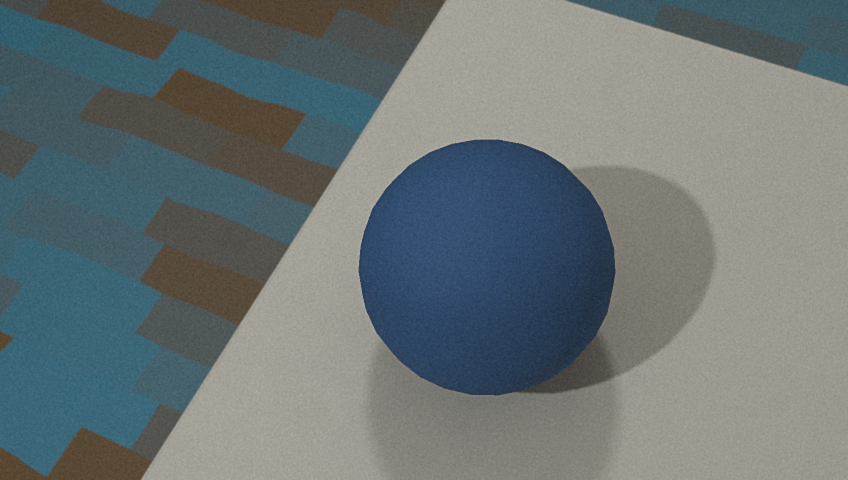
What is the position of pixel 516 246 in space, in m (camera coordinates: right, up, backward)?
(0.022, -0.002, -0.255)

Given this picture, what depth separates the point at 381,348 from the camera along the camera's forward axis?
31.4 centimetres

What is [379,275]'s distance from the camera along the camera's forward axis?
0.268 meters

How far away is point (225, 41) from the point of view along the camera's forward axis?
58.06 inches

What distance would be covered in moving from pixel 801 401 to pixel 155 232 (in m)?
1.106

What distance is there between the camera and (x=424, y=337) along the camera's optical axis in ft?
0.864

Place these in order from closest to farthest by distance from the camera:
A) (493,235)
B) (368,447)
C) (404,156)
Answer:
(493,235) < (368,447) < (404,156)

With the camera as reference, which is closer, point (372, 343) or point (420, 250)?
point (420, 250)

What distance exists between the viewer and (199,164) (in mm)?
1367

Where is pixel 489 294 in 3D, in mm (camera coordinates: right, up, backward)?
(15, -13, -255)

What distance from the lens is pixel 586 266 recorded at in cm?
26.3

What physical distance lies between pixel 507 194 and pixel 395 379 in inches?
2.97

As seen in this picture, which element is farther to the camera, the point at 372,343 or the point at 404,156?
the point at 404,156

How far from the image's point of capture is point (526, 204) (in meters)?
0.259

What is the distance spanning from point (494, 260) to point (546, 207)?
0.019m

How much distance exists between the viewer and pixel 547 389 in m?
0.304

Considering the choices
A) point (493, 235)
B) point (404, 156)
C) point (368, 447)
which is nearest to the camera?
point (493, 235)

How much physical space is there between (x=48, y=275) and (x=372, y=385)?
1.075 metres

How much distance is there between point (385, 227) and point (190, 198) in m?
1.108

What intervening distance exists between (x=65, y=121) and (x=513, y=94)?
1171mm

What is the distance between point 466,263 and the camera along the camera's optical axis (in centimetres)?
25.5

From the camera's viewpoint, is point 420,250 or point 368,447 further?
point 368,447

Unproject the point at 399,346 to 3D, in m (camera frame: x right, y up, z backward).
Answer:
(-0.006, -0.026, -0.272)
